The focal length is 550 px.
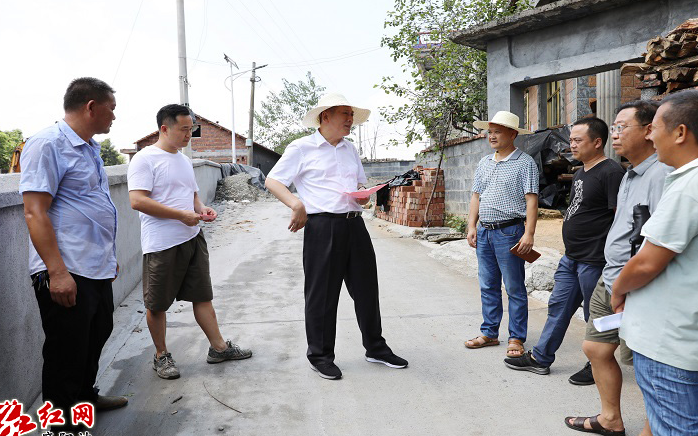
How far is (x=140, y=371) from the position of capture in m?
3.99

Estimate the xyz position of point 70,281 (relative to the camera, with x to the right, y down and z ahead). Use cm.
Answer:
(-133, 30, 267)

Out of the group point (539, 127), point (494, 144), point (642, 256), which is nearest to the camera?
point (642, 256)

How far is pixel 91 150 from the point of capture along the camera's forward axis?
9.78ft

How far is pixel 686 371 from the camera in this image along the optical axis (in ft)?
6.09

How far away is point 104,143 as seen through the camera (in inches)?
2272

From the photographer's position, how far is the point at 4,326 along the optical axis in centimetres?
298

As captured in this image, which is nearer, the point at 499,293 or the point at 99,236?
the point at 99,236

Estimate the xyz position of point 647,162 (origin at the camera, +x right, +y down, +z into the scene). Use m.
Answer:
(1.50, -0.28, 2.71)

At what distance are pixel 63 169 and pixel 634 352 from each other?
8.88 feet

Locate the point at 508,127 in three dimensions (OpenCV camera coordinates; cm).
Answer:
(119, -68, 407)

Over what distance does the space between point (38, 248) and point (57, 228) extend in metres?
0.16

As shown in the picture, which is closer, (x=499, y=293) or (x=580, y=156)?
(x=580, y=156)

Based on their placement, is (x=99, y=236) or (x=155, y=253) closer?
(x=99, y=236)

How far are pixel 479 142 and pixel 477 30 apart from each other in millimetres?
2053

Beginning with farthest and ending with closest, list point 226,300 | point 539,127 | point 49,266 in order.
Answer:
point 539,127 > point 226,300 > point 49,266

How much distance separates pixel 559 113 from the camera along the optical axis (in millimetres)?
15030

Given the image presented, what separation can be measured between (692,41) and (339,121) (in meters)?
3.79

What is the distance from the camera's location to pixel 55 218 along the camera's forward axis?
9.09 feet

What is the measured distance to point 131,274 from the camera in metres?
6.58

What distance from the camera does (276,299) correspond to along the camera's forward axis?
6.08m

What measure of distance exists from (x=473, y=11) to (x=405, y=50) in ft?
5.83

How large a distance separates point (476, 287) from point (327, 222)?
3.20m
